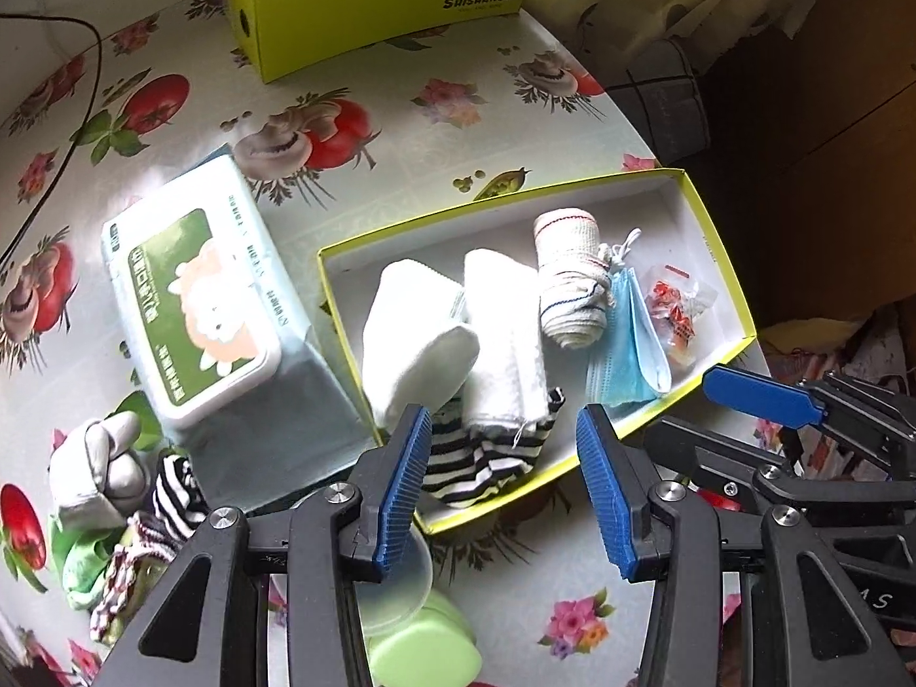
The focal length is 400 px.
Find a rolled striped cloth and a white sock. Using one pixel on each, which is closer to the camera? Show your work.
Rolled striped cloth: at (571, 274), depth ≈ 21.7 cm
White sock: at (418, 344), depth ≈ 16.1 cm
Comparison: 16.1 < 21.7
Answer: white sock
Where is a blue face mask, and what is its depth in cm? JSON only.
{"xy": [622, 331], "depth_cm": 23.7}
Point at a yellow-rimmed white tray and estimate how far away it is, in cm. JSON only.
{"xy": [712, 243], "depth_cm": 29.4}
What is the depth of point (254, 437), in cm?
14.7
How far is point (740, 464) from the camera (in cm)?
10.8
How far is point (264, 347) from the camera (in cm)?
14.0
